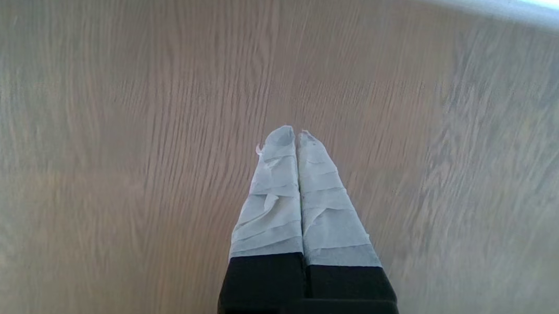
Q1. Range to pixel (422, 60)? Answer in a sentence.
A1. Pixel (422, 60) lies at roughly 432 mm from the camera.

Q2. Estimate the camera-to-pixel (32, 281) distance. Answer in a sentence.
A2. Pixel (32, 281) appears at a camera distance of 357 mm.

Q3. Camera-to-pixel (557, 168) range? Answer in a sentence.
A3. Relative to the camera, pixel (557, 168) sits at a depth of 631 mm.

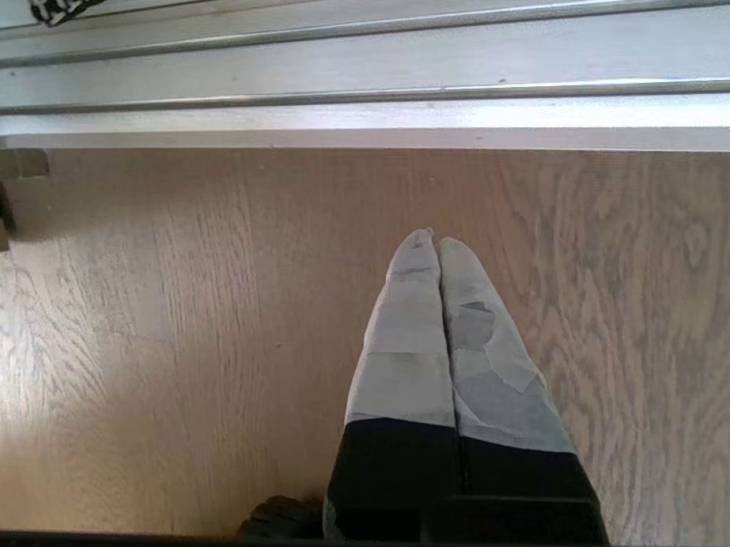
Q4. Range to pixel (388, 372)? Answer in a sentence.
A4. Pixel (388, 372) lies at roughly 89 mm from the camera.

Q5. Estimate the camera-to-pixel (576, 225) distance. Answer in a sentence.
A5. Pixel (576, 225) appears at a camera distance of 360 mm.

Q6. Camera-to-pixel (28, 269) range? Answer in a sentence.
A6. Relative to the camera, pixel (28, 269) sits at a depth of 665 mm.

